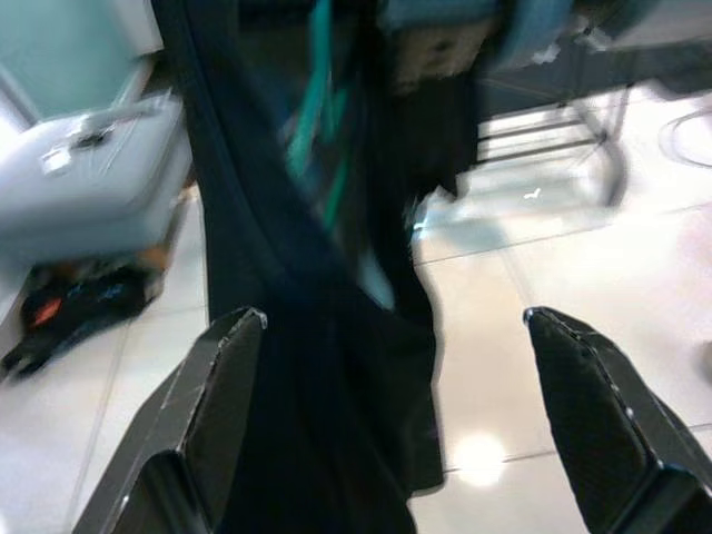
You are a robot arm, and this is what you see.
So how far away from us is point <541, 350> in this picture? A rough figure will do. Use a full sentence.
Point <541, 350> has a depth from the camera of 10 centimetres.
Straight-line distance, point <525, 272> to point <57, 511>? A rough figure will do. Use a full sentence.
The real-world distance between point <525, 272> and point <57, 511> is approximately 117 centimetres.
how far away is point <541, 350> from point <164, 506>
A rough figure will do. Use a full sentence.
The distance separating point <164, 506> and point <541, 350> is roughly 8 centimetres.
Quick check: how far is point <638, 458> from point <178, 399>? A rough figure will do. Use a full sentence.
distance from point <638, 458> to point <178, 399> is roughly 7 centimetres
